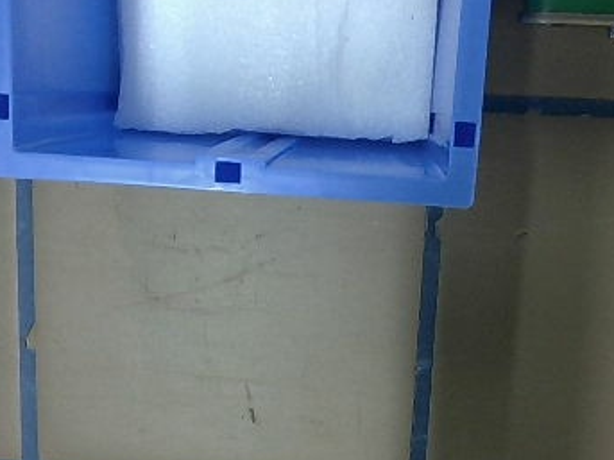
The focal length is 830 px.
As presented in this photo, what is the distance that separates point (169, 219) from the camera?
48.9cm

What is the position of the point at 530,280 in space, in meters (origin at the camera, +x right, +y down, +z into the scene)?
(0.130, 0.029, 0.478)

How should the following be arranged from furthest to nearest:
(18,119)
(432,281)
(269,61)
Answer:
(432,281), (269,61), (18,119)

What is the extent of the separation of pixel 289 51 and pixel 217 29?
3.8cm

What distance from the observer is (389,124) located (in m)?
0.437

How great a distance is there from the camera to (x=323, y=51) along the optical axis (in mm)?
432

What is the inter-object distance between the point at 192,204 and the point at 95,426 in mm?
152

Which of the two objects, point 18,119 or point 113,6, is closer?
point 18,119

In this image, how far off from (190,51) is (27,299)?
18.4 cm

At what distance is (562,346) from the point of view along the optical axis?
48.3 centimetres

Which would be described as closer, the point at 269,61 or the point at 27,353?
the point at 269,61

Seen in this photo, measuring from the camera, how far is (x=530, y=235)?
47.4cm

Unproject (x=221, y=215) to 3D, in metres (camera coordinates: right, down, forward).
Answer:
(-0.050, -0.008, 0.486)

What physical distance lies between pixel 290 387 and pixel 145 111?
0.183 meters

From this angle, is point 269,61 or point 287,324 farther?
point 287,324

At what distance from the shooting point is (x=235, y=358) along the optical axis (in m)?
0.499

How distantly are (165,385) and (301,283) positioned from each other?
0.105 m

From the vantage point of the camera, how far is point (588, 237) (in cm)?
47.2

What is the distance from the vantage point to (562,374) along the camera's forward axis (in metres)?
0.486

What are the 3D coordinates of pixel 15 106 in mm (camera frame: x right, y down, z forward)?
(-119, -50, 345)

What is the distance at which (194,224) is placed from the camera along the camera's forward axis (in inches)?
19.21

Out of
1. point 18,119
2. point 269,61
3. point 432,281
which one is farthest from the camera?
point 432,281

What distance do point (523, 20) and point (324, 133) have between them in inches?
4.52
